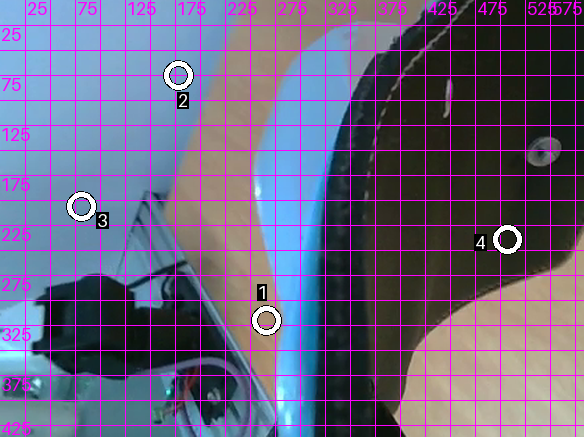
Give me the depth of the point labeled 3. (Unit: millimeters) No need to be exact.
Approximately 783 millimeters.
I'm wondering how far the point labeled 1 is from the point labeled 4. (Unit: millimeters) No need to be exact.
Looks like 341 millimeters.
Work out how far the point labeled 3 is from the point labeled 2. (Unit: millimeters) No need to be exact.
Somewhere around 237 millimeters.
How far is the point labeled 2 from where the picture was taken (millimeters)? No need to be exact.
Roughly 753 millimeters from the viewpoint.
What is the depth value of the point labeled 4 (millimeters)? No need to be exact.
About 157 millimeters from the camera.
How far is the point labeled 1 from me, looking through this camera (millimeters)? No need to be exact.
Around 475 millimeters.
